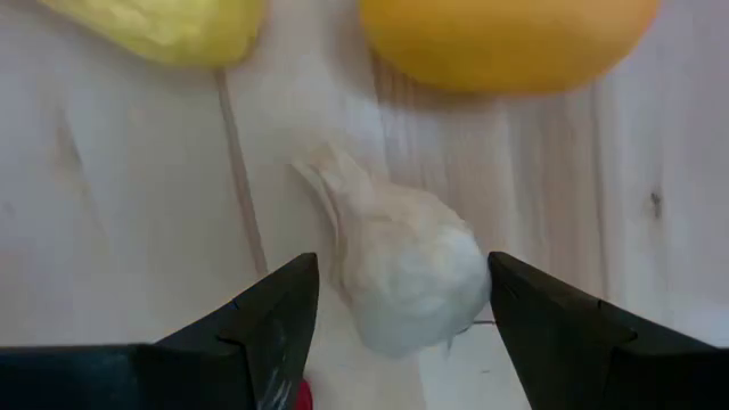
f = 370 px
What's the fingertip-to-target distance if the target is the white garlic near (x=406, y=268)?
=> 0.6 inches
